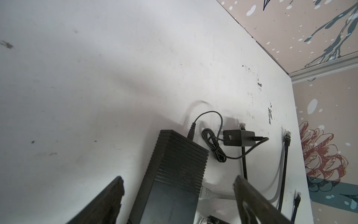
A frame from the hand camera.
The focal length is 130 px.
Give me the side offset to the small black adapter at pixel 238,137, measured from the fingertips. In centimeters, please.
right by 10.2 centimeters
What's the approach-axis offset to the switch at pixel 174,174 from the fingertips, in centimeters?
3.0 centimeters
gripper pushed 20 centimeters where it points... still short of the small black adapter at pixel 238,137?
no
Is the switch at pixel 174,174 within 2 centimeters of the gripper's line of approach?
no
